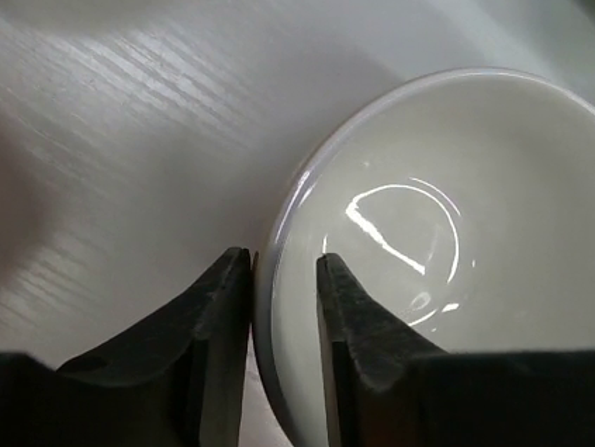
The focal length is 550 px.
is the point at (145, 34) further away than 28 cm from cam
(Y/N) N
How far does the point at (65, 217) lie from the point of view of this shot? ~16.9 cm
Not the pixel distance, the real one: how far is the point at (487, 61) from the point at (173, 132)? ~11.5 cm
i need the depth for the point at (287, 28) ~17.8 cm
